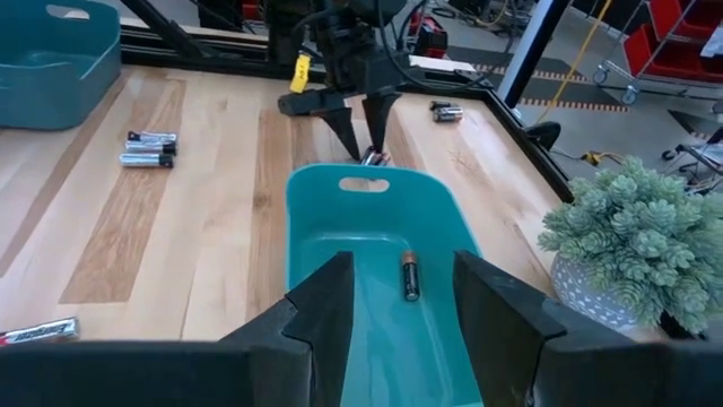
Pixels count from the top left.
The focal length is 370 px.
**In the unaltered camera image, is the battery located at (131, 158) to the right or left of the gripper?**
left

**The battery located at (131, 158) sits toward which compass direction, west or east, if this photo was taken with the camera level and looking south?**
east

